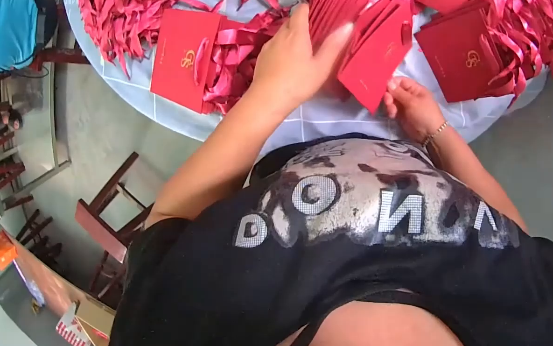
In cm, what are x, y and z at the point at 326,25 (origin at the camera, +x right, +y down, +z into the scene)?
(5.4, -17.4, 30.4)

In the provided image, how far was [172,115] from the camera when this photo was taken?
54.5 centimetres

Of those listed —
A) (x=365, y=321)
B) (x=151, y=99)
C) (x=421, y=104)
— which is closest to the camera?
(x=365, y=321)

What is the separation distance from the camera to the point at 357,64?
329mm

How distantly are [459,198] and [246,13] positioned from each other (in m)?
0.441

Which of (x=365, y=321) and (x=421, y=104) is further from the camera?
(x=421, y=104)

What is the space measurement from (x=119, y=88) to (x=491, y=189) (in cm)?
72.2

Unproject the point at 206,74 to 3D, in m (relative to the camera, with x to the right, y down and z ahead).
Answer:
(-0.100, -0.129, 0.366)

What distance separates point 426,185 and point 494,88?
0.288 meters

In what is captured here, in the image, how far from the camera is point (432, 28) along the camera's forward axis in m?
0.383

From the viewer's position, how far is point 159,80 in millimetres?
427

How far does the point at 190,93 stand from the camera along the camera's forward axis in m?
0.393

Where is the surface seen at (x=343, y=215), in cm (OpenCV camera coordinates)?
(4.1, 2.8, 17.7)

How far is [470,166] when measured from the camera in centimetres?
34.8

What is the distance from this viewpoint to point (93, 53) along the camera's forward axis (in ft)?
1.750

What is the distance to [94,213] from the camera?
3.709 feet

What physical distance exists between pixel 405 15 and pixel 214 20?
0.260m

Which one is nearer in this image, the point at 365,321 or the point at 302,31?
the point at 365,321

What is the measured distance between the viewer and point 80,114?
155.5 cm

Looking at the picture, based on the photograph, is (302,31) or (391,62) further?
(391,62)

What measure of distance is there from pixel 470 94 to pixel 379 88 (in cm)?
16.0

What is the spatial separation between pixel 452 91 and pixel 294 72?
30.8 centimetres

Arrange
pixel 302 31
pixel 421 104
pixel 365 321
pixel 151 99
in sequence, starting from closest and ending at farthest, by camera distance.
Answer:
1. pixel 365 321
2. pixel 302 31
3. pixel 421 104
4. pixel 151 99
